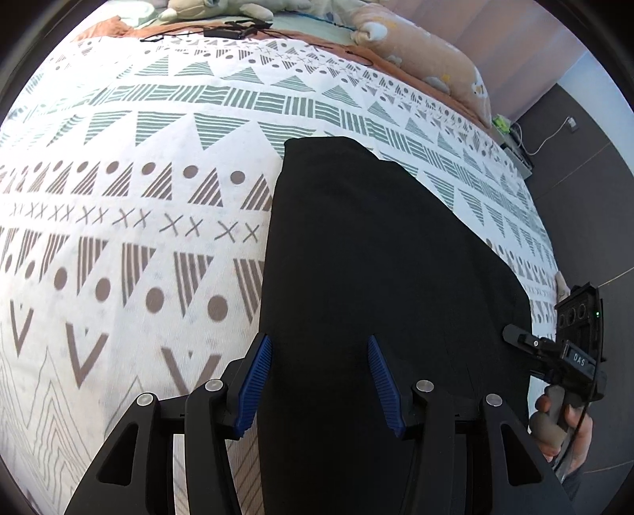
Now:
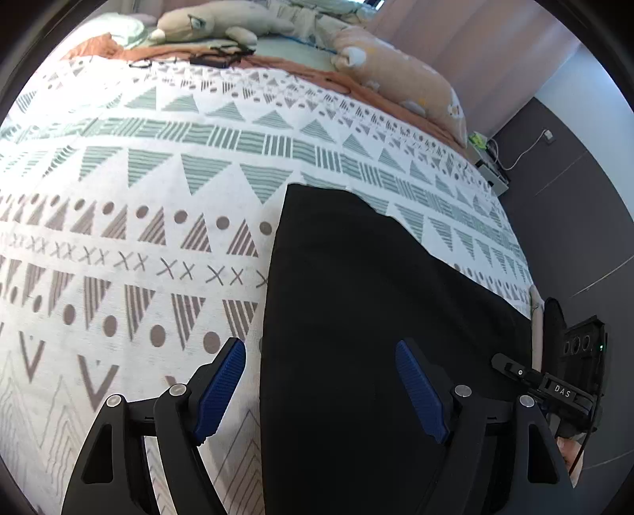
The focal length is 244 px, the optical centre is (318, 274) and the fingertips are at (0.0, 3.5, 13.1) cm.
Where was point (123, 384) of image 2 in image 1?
[111, 356]
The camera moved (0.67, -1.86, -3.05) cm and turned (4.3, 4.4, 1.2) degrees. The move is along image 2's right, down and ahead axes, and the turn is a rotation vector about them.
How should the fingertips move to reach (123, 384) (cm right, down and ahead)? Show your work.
Same point in image 1: (111, 356)
Lens distortion: large, but it mostly cancels out here
Corrected for the turn = (111, 356) rotated by (-4.3, -4.4, -1.2) degrees = (71, 389)
Shift in x = 71 − 123 = -52 px
Pixels from centre = 71 − 318 = -247 px
Depth = (focal length × move right − pixels from centre × move ahead) ÷ shift = (244 × 0.67 − (-247) × (-3.05)) ÷ (-52) = (163.48 − 753.35) ÷ (-52) = -589.87 ÷ (-52) = 11.3 cm
Right of the camera ≈ -13.3 cm
Down from the camera ≈ 7.4 cm
From the fingertips = (right, down, depth) − fingertips = (-13.3, 7.4, 11.3) − (0.0, 3.5, 13.1) = (-13.3, 3.9, -1.8) cm
Would closing now pinch that exact spot? no
